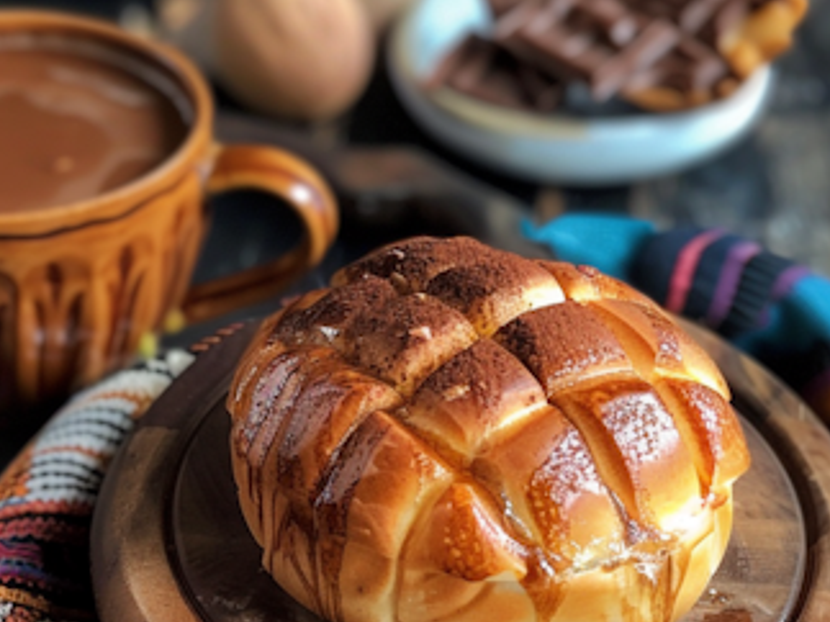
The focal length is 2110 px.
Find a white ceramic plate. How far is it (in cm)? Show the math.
Pixel: (548, 132)
Edge pixels: (389, 55), (707, 158)
Apparent size = sqrt((707 - 389)^2 + (158 - 55)^2) = 334 px
True size: about 10.3 cm
Depth = focal length * true size / apparent size = 2110 * 10.3 / 334 = 65.1 cm
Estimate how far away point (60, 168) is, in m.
0.532
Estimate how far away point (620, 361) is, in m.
0.456
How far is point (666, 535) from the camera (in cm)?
44.7
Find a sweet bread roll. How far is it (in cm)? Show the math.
Pixel: (484, 456)
Edge pixels: (227, 404), (725, 507)
Apparent size = sqrt((725 - 227)^2 + (507 - 404)^2) = 509 px
True size: about 10.8 cm
Depth = focal length * true size / apparent size = 2110 * 10.8 / 509 = 44.8 cm
